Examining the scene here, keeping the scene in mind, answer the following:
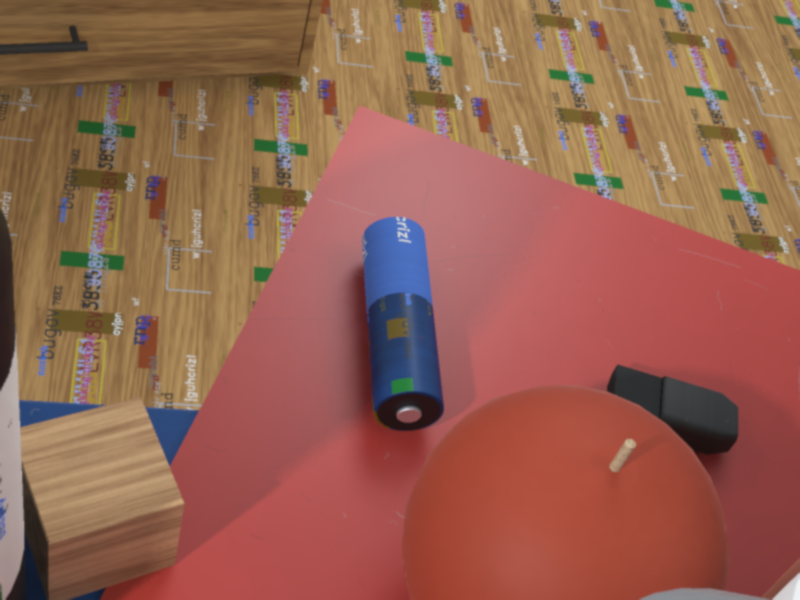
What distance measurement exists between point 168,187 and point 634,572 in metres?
1.084

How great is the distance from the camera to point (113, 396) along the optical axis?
1105 millimetres

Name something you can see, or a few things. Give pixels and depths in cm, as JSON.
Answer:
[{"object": "battery", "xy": [401, 326], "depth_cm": 35.8}, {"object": "block", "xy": [98, 499], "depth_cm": 28.6}]

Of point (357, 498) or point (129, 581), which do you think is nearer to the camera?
point (129, 581)

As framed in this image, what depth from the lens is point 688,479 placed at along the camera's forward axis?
0.281m

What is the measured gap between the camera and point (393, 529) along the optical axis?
33.7 centimetres

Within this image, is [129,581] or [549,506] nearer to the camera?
[549,506]

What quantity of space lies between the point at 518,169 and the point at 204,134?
0.954m

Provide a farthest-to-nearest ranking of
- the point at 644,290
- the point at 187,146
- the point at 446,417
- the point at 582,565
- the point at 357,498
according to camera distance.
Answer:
the point at 187,146, the point at 644,290, the point at 446,417, the point at 357,498, the point at 582,565

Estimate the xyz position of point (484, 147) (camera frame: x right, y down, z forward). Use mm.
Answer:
(103, -185, 1444)

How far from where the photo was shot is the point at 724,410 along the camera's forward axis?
0.376 m

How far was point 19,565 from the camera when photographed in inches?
10.43

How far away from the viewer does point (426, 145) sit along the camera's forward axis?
1.458 feet

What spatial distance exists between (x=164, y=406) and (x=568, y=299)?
2.493ft

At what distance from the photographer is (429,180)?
0.433 m

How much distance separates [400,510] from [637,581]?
94mm

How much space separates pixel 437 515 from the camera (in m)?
0.280

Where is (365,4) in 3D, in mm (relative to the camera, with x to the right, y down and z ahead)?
(-46, -392, 1576)
